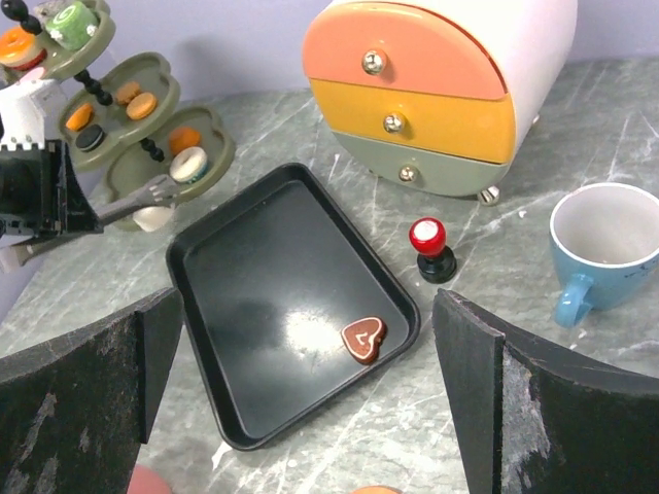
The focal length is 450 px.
Reading the photo left to right like a line of English text, do you come to the blue cup before or after the photo's centre? After
Is the gripper's horizontal pixel coordinate smaller or larger than the blue cup's, when x is measured from the right edge of the camera image? Larger
